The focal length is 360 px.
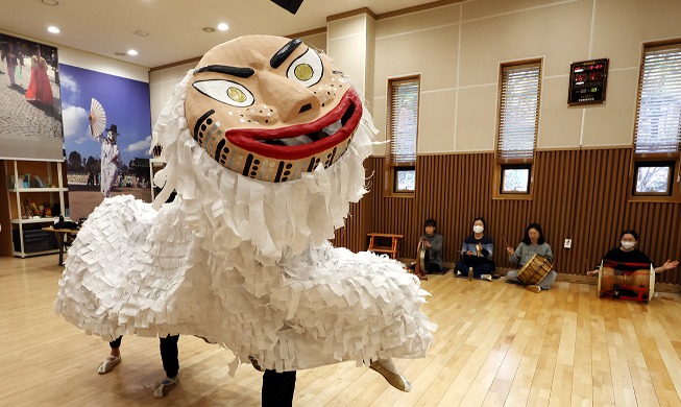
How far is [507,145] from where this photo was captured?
4.63 metres

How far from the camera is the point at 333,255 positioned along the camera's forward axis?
1.19 m

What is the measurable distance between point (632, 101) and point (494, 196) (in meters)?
1.75

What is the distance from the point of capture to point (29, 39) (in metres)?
5.86

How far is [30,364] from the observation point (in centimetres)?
234

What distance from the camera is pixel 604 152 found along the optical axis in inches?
161

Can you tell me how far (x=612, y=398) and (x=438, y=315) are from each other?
1436 millimetres

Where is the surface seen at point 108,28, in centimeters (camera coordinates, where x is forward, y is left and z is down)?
(563, 363, -274)

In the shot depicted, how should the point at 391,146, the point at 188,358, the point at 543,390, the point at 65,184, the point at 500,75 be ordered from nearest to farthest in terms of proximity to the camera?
1. the point at 543,390
2. the point at 188,358
3. the point at 500,75
4. the point at 391,146
5. the point at 65,184

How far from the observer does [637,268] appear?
364 centimetres

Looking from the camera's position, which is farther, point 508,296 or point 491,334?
point 508,296

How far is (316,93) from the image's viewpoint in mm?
938

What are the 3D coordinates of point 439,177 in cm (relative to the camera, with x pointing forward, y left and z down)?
(503, -139, -36)

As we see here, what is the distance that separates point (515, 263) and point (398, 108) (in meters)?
2.64

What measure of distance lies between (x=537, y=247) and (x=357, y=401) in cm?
330

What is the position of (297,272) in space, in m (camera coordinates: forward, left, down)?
(1.02, 0.12, 0.20)

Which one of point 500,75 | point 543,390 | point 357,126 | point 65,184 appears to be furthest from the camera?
point 65,184

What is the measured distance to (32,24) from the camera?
5.40 m

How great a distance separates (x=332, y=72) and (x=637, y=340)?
10.4 ft

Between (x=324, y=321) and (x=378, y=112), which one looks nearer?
(x=324, y=321)

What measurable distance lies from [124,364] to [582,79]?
202 inches

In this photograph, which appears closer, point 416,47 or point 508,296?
point 508,296

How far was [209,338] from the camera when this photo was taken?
1188 mm
